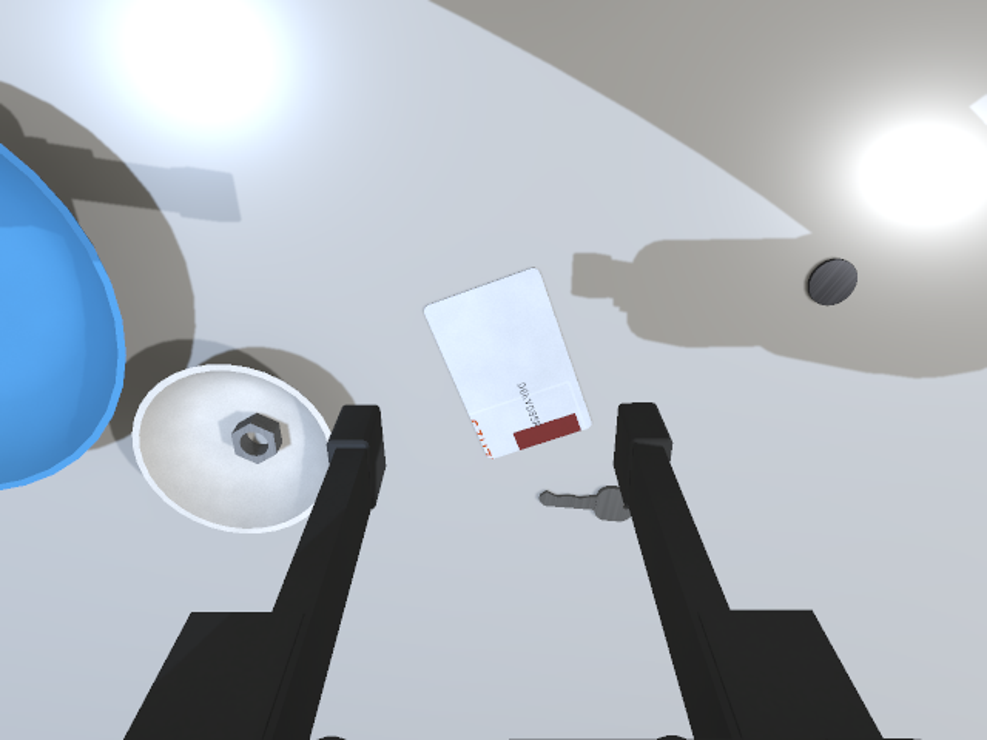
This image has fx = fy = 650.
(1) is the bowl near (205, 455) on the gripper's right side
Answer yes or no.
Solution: no
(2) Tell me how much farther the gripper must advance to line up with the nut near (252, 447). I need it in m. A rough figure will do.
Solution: 0.14 m
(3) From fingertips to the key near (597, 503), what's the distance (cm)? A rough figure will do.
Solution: 20 cm
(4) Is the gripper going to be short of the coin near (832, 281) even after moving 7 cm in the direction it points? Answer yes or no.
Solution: yes
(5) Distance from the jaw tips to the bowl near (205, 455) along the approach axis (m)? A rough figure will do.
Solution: 0.14 m
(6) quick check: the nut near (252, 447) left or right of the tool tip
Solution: left
